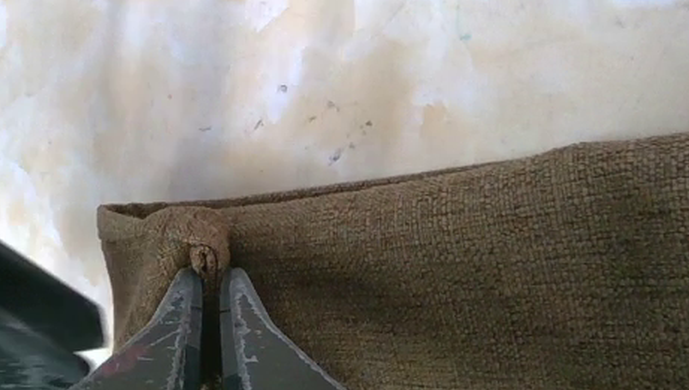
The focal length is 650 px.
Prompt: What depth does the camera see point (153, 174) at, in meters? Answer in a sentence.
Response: Measured from the camera, point (153, 174) is 0.196 meters away.

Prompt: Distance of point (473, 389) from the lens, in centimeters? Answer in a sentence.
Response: Looking through the camera, point (473, 389) is about 13.6 centimeters away.

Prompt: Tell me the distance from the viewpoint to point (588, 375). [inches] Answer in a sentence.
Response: The depth of point (588, 375) is 4.8 inches.

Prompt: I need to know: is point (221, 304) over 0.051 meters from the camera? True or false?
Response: true

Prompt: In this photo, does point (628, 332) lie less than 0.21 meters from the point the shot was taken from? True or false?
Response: true

